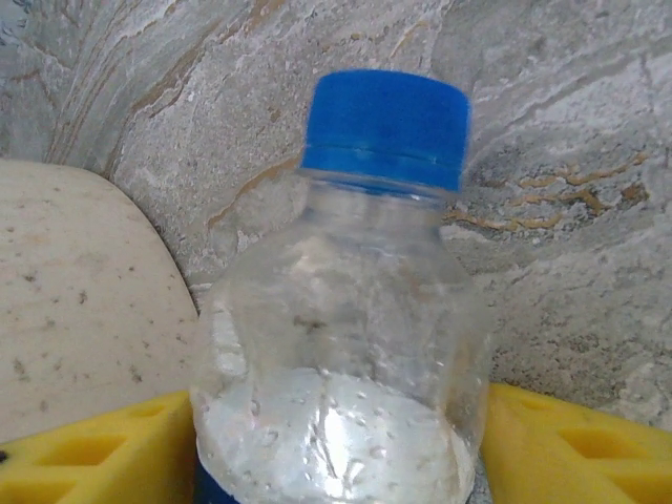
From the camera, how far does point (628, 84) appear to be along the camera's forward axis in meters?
0.08

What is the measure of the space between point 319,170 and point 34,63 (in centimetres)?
22.1

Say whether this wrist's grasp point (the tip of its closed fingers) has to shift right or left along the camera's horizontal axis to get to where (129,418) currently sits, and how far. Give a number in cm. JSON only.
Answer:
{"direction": "left", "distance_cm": 4.0}

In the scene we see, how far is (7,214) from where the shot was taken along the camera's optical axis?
125mm

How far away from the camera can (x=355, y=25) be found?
0.351 feet

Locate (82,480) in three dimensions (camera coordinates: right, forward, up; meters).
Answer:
(-0.036, 0.057, -0.032)

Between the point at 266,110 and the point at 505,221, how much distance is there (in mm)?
79

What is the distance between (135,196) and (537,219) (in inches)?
6.04

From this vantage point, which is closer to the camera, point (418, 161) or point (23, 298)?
point (418, 161)

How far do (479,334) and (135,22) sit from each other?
17.0 centimetres

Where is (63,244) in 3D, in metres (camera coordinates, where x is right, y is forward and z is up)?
(-0.087, 0.129, 0.003)

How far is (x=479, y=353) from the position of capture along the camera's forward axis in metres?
0.08

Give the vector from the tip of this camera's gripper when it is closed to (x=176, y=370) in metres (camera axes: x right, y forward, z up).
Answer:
(-0.055, 0.045, -0.004)

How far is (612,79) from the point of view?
0.254 feet

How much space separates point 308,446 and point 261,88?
0.340 ft

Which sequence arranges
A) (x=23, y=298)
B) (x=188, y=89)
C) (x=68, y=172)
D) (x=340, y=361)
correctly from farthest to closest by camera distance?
(x=68, y=172), (x=188, y=89), (x=23, y=298), (x=340, y=361)

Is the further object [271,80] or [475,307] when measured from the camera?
[271,80]

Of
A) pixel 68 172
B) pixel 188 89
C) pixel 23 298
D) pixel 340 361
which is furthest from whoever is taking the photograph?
pixel 68 172

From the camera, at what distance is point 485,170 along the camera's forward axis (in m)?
0.09

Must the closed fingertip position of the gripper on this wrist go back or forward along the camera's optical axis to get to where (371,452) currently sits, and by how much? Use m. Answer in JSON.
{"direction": "back", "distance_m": 0.027}

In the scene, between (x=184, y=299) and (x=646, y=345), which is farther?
(x=184, y=299)

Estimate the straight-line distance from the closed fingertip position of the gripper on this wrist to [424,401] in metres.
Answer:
0.03

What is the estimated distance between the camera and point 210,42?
13.8 centimetres

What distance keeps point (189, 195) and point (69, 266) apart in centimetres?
4.6

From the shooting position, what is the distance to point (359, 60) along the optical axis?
10.7 cm

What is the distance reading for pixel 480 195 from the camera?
9.3cm

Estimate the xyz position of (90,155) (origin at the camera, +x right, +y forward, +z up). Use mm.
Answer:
(-115, 189, 45)
